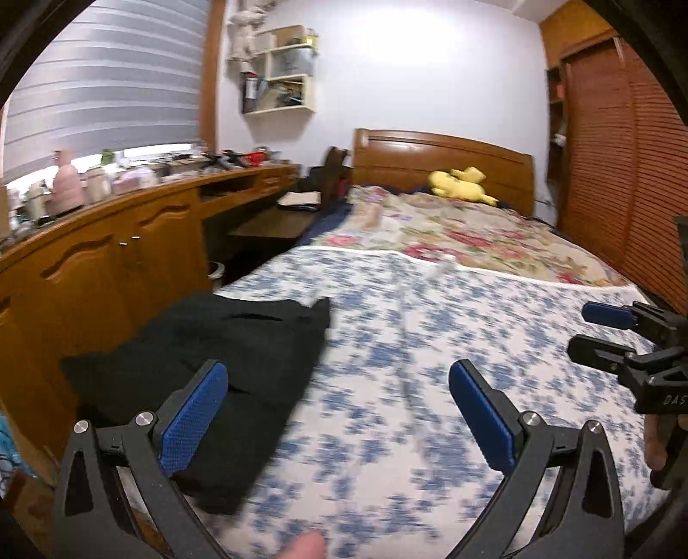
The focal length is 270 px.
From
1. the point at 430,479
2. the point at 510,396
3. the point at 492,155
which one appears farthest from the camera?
the point at 492,155

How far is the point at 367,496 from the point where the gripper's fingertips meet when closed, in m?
0.154

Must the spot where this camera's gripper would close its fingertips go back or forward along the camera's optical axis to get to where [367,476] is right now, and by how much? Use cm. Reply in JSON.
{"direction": "forward", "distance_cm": 7.1}

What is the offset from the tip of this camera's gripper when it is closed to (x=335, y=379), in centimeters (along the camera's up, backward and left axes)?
(-7.6, -19.4, 0.3)

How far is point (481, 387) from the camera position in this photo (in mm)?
88

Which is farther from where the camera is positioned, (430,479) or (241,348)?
(241,348)

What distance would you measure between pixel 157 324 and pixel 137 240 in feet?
1.737

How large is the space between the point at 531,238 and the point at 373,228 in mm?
804

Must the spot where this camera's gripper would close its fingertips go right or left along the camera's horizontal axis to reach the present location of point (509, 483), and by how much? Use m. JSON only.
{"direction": "right", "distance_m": 0.044}

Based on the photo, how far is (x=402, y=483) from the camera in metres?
0.190

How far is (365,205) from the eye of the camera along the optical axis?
1.344 metres

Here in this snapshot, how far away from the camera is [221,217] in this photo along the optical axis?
1.199 meters

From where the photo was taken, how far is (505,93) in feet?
4.022

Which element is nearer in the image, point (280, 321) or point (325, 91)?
point (280, 321)

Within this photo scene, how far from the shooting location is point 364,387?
31.6cm

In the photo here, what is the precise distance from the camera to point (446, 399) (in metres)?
0.282

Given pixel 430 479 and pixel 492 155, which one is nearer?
pixel 430 479

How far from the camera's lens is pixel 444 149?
153.8 centimetres

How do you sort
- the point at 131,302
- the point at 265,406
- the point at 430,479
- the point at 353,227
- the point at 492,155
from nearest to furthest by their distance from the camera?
the point at 430,479 < the point at 265,406 < the point at 131,302 < the point at 353,227 < the point at 492,155

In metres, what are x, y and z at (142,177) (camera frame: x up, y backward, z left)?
(0.395, -0.669, 0.671)

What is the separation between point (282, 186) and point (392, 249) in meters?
1.103

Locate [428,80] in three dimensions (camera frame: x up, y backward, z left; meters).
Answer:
(1.495, -1.344, -0.638)

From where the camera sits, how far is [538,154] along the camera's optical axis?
137.8 centimetres

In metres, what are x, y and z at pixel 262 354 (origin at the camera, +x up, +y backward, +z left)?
(-0.070, -0.288, 0.085)

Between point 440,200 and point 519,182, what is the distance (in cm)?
76.2

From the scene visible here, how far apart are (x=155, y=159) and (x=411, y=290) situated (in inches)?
50.67

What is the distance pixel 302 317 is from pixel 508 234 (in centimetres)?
116.2
